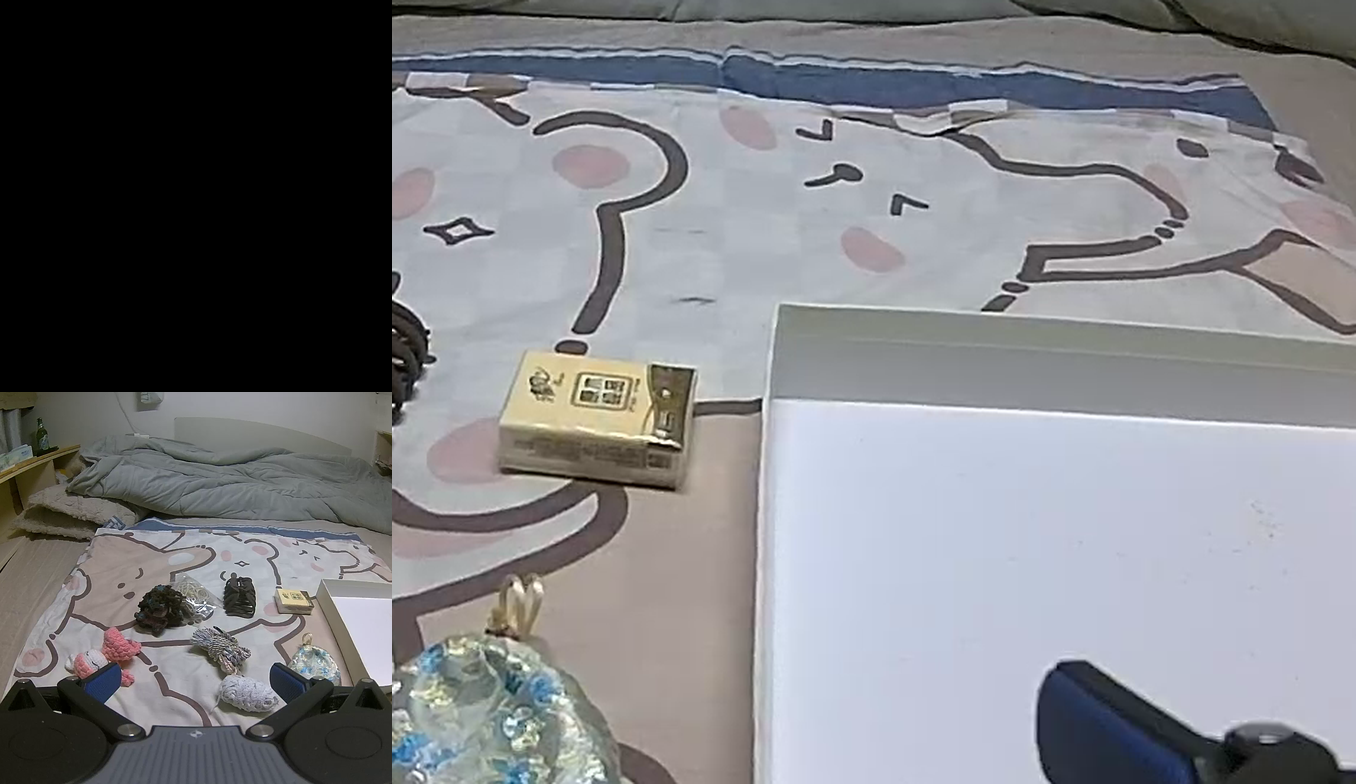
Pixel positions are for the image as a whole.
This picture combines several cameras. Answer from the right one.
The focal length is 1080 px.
What is the depth value of the yellow card box at x=599, y=419 in cm? Return JSON. Answer: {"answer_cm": 41.4}
camera to the point at x=434, y=578 distance pls
Use cm. Return JSON. Answer: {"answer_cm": 36.5}
Please tell me the depth of the point at x=694, y=363 as seen from the camera. Use cm. Return JSON. Answer: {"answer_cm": 48.7}
Which is further off, the point at x=1346, y=427 or the point at x=880, y=655? Return JSON. Answer: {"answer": "point at x=1346, y=427"}
Camera distance of the point at x=416, y=541 in cm? Return JSON. Answer: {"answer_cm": 37.6}
Check: the point at x=727, y=576 nearer than 20cm to camera? Return JSON. Answer: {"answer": false}
